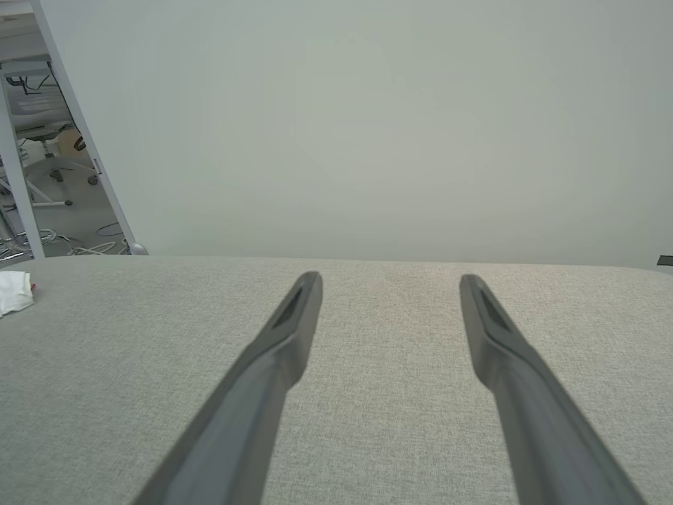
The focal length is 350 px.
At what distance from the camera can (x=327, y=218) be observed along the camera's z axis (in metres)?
0.70

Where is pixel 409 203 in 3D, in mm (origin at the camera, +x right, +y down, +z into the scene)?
(136, -91, 626)

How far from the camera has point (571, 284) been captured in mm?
380

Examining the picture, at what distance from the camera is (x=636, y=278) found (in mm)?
384

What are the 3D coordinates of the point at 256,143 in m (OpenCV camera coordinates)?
(-0.148, -0.206, 0.668)

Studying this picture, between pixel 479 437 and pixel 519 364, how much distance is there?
199 mm

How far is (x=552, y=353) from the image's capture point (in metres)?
0.28

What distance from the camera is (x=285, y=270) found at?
473 millimetres

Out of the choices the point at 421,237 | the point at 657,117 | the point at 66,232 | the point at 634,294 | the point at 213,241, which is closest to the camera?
the point at 634,294

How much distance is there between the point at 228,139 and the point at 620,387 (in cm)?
69.7

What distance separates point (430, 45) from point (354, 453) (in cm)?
53.6

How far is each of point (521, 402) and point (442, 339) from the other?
26.4cm

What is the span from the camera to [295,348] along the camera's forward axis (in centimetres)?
8.5

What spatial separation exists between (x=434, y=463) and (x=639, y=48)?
1.905ft

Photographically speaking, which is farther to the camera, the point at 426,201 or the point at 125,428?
the point at 426,201

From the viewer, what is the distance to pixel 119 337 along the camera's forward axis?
0.37 meters

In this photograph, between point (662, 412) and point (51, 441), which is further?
point (51, 441)

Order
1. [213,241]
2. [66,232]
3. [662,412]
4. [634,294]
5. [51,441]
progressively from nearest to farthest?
[662,412]
[51,441]
[634,294]
[213,241]
[66,232]

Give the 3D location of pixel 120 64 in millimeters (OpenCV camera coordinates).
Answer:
(-404, -355, 679)

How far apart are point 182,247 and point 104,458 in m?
0.66

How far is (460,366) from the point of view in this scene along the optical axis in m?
0.28

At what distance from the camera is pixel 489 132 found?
1.717ft

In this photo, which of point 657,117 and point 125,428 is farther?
point 657,117
